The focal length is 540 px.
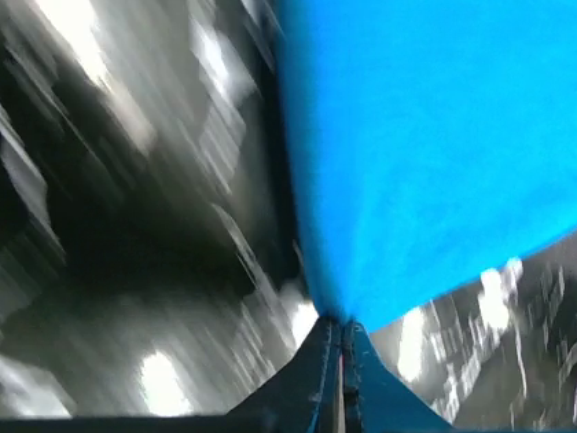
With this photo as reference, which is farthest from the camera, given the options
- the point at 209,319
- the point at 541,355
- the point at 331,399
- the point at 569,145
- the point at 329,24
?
the point at 541,355

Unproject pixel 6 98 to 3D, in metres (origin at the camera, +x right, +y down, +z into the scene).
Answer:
(-0.047, -0.020, 0.098)

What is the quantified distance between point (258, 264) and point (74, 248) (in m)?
0.04

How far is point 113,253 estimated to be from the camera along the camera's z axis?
4.69 inches

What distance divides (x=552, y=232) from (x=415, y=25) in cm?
10.5

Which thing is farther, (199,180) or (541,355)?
(541,355)

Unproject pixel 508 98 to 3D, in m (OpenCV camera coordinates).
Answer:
(0.062, -0.034, 0.149)

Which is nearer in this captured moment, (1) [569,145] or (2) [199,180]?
(2) [199,180]

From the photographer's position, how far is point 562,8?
0.483 ft

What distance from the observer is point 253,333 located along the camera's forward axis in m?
0.15

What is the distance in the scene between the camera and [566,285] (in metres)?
0.24

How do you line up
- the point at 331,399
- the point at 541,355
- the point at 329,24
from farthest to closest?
the point at 541,355
the point at 329,24
the point at 331,399

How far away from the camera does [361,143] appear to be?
0.13m

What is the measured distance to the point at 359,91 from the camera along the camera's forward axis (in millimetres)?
124

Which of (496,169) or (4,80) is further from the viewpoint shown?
(496,169)

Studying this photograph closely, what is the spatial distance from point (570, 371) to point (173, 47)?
0.971 ft

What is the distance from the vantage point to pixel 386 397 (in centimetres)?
8.8

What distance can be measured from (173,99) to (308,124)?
29mm

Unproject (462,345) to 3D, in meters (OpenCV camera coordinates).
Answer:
(0.073, 0.054, 0.214)

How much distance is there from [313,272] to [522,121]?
0.08 m

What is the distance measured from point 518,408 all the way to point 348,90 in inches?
9.23

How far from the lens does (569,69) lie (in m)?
0.16

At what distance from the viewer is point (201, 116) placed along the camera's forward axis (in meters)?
0.12
